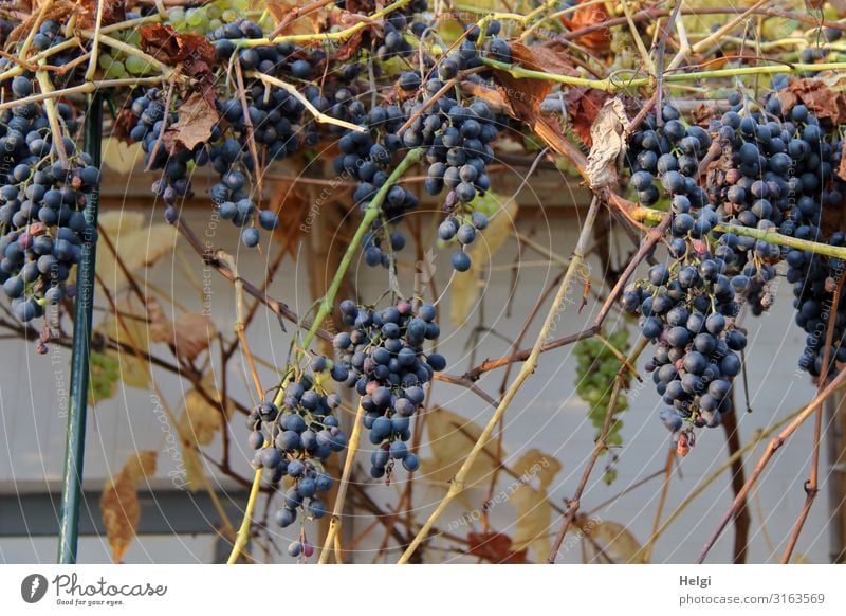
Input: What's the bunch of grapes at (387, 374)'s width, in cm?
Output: 8.5 cm
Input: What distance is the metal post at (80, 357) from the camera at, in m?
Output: 1.165 m
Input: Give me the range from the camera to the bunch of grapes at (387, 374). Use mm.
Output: 1085 mm
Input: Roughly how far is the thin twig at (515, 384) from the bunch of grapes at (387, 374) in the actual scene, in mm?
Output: 109 mm
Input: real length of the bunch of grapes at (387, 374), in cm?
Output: 12.3 cm
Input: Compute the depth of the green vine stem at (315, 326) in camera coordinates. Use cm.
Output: 111.1 cm
